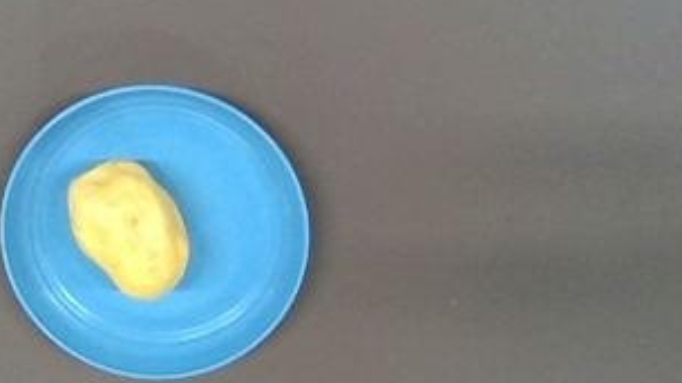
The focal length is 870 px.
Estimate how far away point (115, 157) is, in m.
0.56
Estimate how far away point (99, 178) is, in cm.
52.0
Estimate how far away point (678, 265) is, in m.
0.57
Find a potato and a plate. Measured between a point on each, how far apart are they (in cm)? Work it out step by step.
Potato: at (128, 231), depth: about 51.7 cm
Plate: at (251, 245), depth: about 56.8 cm
Offset across the image: about 7.7 cm
Depth offset = 56.8 - 51.7 = 5.1 cm
Distance = sqrt(offset across the image^2 + depth offset^2) = sqrt(7.7^2 + 5.1^2) = 9.2 cm
